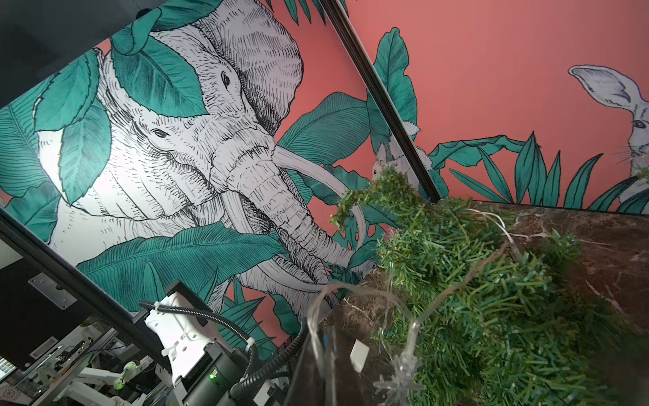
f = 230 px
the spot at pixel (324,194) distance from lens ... 77.6 centimeters.
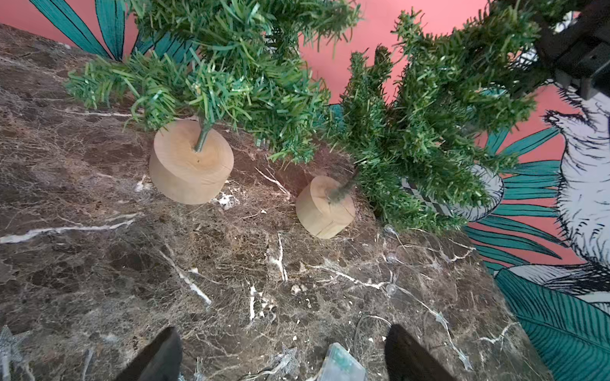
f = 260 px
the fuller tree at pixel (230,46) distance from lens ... 17.3 centimeters.
